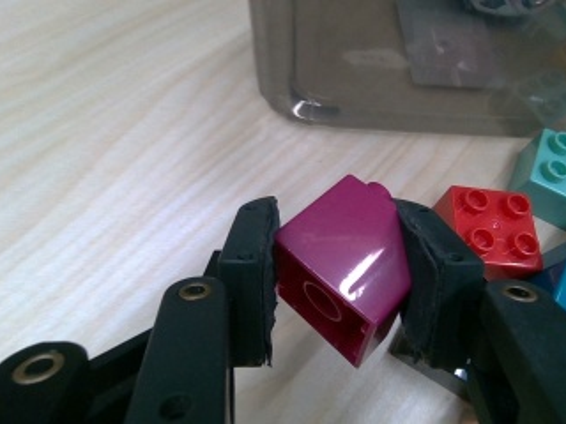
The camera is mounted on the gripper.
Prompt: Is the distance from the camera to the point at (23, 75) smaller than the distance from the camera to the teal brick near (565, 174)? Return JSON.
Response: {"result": false}

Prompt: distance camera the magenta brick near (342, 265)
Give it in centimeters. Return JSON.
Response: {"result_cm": 9}

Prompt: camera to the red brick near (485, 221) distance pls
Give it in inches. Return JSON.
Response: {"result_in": 6}

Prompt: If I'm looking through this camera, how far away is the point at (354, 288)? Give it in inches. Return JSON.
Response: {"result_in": 3}

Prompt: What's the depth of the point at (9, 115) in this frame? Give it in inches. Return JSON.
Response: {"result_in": 7}

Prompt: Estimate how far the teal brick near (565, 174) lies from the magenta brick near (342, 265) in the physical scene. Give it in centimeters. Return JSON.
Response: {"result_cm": 12}

